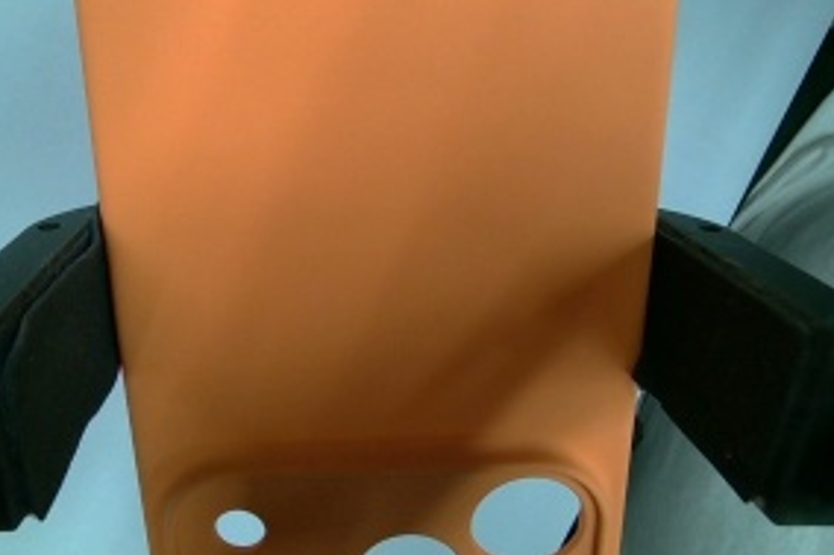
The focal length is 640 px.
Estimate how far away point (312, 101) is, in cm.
7.5
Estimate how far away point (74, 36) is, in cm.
17.5
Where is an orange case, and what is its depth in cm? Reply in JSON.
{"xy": [377, 60], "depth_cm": 7.4}
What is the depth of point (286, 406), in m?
0.086
